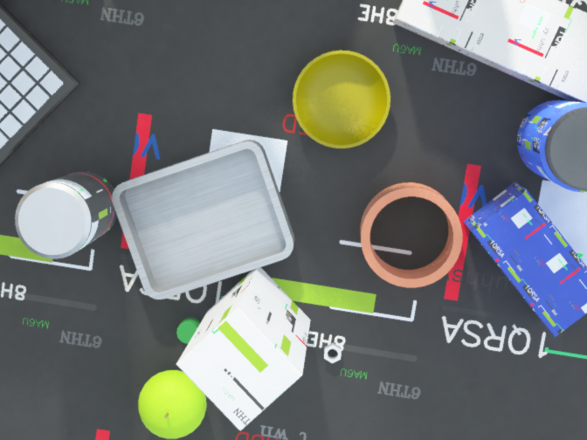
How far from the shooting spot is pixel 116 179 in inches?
41.43

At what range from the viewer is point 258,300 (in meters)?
0.939

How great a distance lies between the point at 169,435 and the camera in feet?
3.377

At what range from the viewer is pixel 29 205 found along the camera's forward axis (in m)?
0.935

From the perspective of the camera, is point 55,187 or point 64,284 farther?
point 64,284

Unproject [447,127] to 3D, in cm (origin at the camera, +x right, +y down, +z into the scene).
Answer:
(14.5, -8.7, 103.1)

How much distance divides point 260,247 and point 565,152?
0.312 m

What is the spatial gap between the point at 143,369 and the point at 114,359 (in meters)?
0.030

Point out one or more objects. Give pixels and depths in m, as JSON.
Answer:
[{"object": "can", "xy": [65, 214], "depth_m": 0.935}, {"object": "box", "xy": [536, 258], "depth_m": 0.974}, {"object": "jar", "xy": [575, 145], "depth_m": 0.883}, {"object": "tray", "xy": [203, 219], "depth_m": 1.050}]

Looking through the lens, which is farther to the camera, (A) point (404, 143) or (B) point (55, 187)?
(A) point (404, 143)

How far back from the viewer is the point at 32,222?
3.074 ft

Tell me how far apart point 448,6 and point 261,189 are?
9.67 inches

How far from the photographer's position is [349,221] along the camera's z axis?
1.047 metres

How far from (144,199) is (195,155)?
64 mm

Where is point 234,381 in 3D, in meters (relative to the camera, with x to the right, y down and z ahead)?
(-0.047, 0.127, 0.866)

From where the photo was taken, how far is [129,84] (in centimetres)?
104.0

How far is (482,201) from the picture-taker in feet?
3.407
